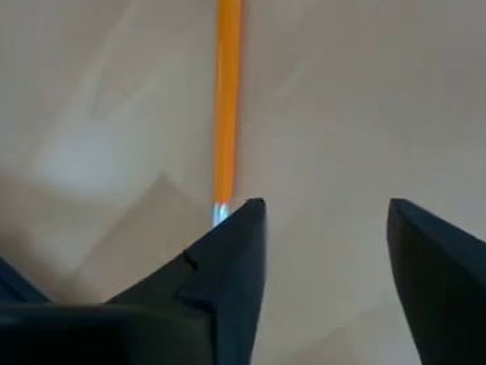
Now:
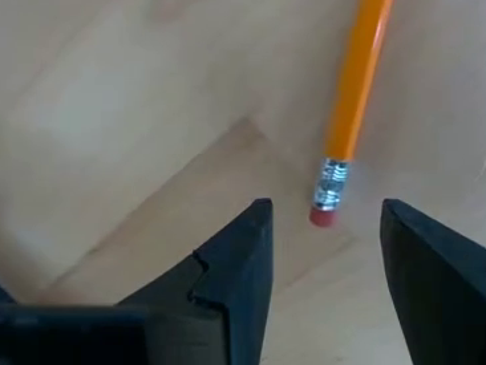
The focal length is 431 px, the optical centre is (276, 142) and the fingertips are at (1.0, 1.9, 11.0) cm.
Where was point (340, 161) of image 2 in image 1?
[223, 204]
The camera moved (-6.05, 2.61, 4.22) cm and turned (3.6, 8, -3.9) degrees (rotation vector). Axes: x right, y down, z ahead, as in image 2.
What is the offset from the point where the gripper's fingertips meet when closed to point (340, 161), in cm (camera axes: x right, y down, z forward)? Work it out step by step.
Match in image 1: (223, 204)
Lens distortion: small
With the camera's turn undone = (223, 204) rotated by (-3.6, -8, 3.9) degrees = (154, 228)
Disparity in x = 154 − 340 = -186 px
Pixels from centre = 154 − 276 = -122 px
Depth = (focal length × move right − pixels from centre × move ahead) ÷ disparity = (431 × (-6.05) − (-122) × 4.22) ÷ (-186) = (-2607.55 − (-514.84)) ÷ (-186) = -2092.71 ÷ (-186) = 11.3 cm
Right of the camera = (x − centre x) × depth ÷ focal length = (340 − 276) × 11.3 ÷ 431 = 1.7 cm
Down from the camera = (y − centre y) × depth ÷ focal length = (161 − 142) × 11.3 ÷ 431 = 0.5 cm
Offset = (right, down, depth) − fingertips = (1.7, 0.5, 11.3) − (1.0, 1.9, 11.0) = (0.7, -1.4, 0.3) cm
Between the fingers? maybe
